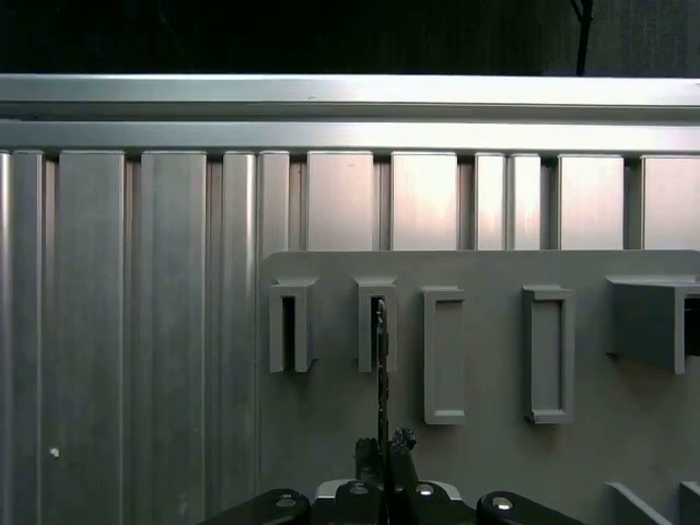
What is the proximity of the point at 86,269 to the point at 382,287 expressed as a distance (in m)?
0.140

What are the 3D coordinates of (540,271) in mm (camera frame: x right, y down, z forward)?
(88, 2, 197)

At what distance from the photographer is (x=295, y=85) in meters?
0.201

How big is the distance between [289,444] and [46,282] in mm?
138

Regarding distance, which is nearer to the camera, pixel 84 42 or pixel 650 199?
pixel 650 199

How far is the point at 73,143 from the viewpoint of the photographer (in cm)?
20.2

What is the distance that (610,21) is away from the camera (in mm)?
1006

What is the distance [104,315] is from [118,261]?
26 millimetres

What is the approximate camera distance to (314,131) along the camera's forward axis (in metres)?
0.202

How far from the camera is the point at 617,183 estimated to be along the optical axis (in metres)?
0.203

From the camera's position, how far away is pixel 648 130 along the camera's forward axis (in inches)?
7.98

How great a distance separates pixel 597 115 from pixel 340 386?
0.176 metres

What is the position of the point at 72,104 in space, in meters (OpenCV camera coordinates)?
(-0.130, -0.078, 0.203)

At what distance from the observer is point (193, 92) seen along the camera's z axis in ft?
0.660

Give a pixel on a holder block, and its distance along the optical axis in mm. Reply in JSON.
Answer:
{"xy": [376, 322], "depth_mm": 183}

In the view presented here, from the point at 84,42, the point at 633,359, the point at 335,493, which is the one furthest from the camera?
the point at 84,42

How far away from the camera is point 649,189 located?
0.667 ft

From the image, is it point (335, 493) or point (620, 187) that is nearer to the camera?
point (335, 493)
